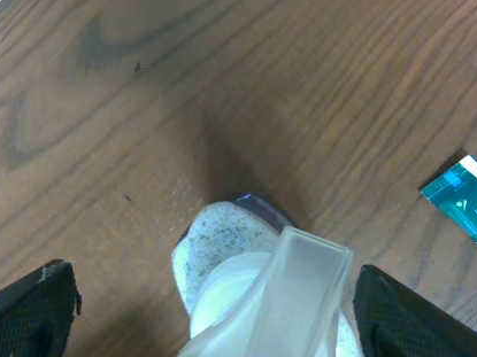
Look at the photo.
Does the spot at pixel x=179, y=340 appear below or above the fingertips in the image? below
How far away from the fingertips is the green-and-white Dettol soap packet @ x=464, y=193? approximately 17.8 cm
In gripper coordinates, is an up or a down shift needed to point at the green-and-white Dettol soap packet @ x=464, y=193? down
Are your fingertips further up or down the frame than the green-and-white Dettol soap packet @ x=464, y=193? down
